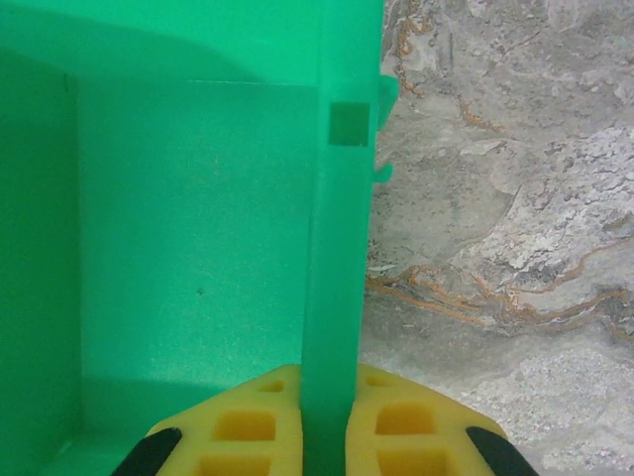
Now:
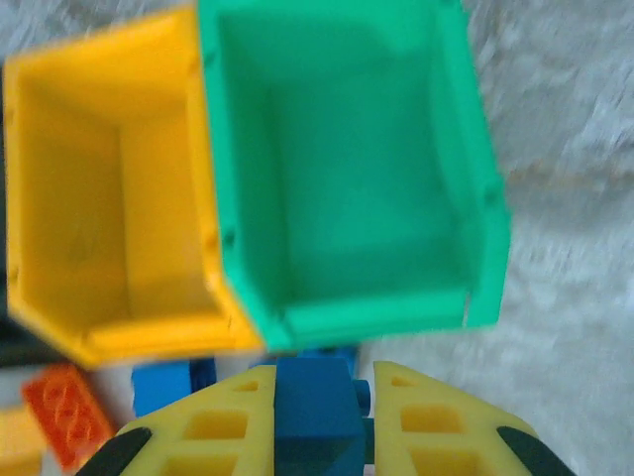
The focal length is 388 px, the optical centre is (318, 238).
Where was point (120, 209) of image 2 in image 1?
out of view
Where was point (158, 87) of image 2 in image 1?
out of view
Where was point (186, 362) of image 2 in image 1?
out of view
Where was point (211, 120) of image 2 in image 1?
out of view
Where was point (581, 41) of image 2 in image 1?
[521, 93]
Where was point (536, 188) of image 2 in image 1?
[405, 307]
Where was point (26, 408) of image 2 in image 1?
out of view
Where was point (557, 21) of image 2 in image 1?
[496, 49]
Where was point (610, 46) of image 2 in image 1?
[558, 113]
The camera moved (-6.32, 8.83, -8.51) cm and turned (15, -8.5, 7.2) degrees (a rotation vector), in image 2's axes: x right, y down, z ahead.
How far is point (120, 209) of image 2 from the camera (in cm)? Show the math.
Same point in image 1: out of view, so can't triangulate
Depth by eye ≈ 27.3 cm
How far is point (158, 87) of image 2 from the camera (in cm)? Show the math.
Same point in image 1: out of view, so can't triangulate
Depth by eye ≈ 24.3 cm
